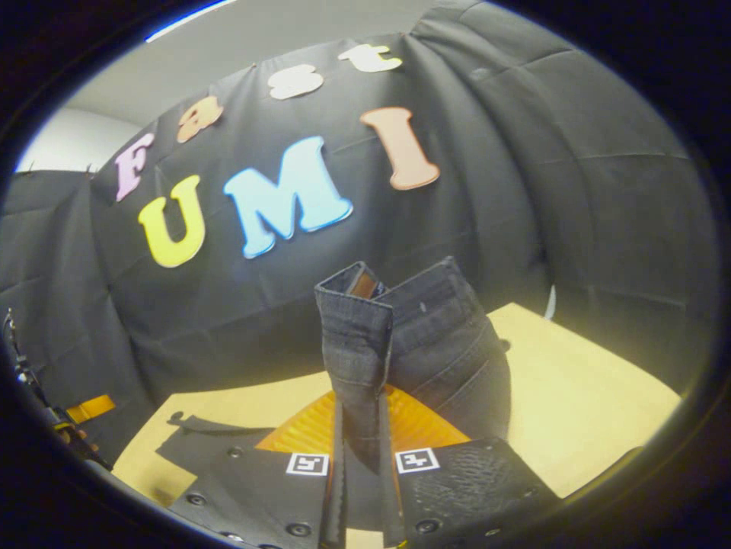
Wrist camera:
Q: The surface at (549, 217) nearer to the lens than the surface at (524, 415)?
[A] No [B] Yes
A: [A]
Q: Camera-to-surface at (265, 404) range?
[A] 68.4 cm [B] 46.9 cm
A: [B]
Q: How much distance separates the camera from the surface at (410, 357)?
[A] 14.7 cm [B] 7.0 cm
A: [A]
